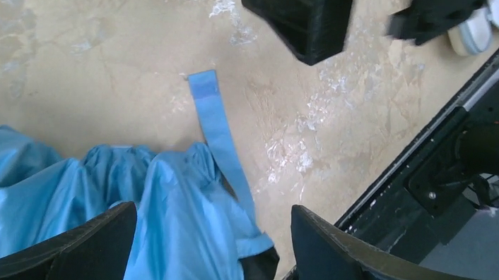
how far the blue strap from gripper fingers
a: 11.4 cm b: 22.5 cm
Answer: b: 22.5 cm
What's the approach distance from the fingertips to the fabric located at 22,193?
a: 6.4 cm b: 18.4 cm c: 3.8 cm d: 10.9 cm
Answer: c: 3.8 cm
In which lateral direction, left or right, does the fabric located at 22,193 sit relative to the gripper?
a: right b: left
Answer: b: left
